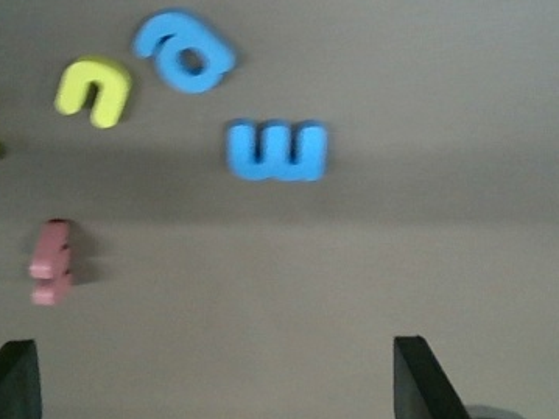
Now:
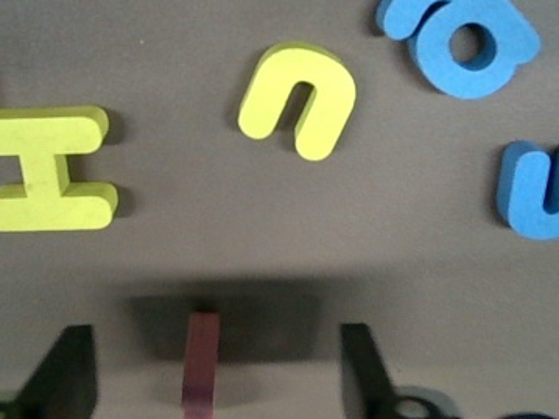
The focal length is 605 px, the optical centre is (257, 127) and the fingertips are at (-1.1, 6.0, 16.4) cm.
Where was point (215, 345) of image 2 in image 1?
[61, 240]
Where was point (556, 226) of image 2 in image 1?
[261, 172]
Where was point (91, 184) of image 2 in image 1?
out of view
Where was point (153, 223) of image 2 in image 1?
[15, 163]
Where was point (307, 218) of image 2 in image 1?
[110, 163]
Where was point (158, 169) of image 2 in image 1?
[16, 130]
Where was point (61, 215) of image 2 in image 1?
out of view
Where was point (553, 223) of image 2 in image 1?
[259, 170]
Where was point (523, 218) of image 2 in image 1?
[240, 167]
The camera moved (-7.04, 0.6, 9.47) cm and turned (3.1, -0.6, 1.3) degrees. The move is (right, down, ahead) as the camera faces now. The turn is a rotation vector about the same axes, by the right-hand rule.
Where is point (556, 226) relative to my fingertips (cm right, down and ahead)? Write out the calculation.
Same point in image 1: (261, 172)
Lens distortion: small
With the camera's turn undone = (261, 172) rotated by (-3.1, 0.6, -1.3) degrees = (269, 205)
Disparity in x = 269 − 556 = -287 px
Pixels from centre = 269 − 257 = 12 px
Depth = (focal length × move right − pixels from centre × move ahead) ÷ disparity = (605 × (-7.04) − 12 × 9.47) ÷ (-287) = (-4259.2 − 113.64) ÷ (-287) = -4372.84 ÷ (-287) = 15.2 cm
Right of the camera = (x − centre x) × depth ÷ focal length = (556 − 257) × 15.2 ÷ 605 = 7.5 cm
Down from the camera = (y − centre y) × depth ÷ focal length = (226 − 127) × 15.2 ÷ 605 = 2.5 cm
From the fingertips = (right, down, depth) − fingertips = (7.5, 2.5, 15.2) − (-1.1, 6.0, 16.4) = (8.6, -3.5, -1.2) cm
If I closed now, would that point be between the fingertips? no
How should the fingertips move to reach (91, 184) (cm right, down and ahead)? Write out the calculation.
Same point in image 1: out of view, so can't triangulate
Depth by eye ≈ 15.0 cm
Right of the camera = (x − centre x) × depth ÷ focal length = (91 − 257) × 15.0 ÷ 605 = -4.1 cm
Down from the camera = (y − centre y) × depth ÷ focal length = (184 − 127) × 15.0 ÷ 605 = 1.4 cm
From the fingertips = (right, down, depth) − fingertips = (-4.1, 1.4, 15.0) − (-1.1, 6.0, 16.4) = (-3.0, -4.6, -1.4) cm
If I closed now, would that point be between the fingertips? no
